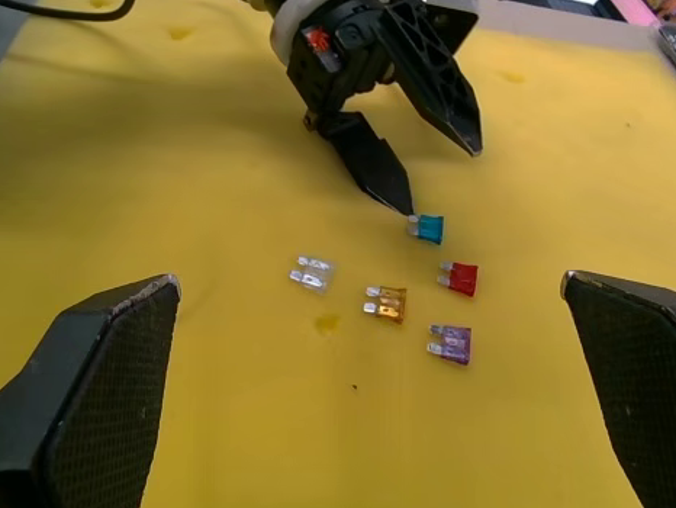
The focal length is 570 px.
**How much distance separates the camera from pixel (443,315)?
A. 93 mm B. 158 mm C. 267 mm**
C

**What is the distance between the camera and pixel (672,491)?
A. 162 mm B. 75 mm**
B

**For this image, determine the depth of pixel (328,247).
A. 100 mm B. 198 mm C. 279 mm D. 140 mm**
C

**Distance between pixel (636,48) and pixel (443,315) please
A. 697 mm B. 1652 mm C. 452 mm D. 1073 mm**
C

